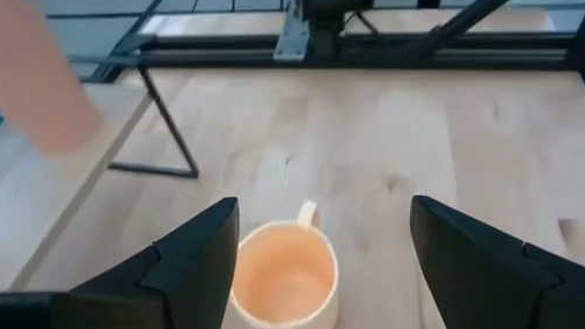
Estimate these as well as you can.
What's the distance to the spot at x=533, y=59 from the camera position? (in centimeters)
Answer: 52.2 centimeters
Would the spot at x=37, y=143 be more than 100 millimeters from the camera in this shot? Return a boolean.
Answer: true
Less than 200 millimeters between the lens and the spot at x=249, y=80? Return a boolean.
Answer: false
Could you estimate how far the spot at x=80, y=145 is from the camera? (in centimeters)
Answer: 32.5 centimeters
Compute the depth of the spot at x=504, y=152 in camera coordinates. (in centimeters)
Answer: 44.5 centimeters
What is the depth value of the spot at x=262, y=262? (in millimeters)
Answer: 319 millimeters
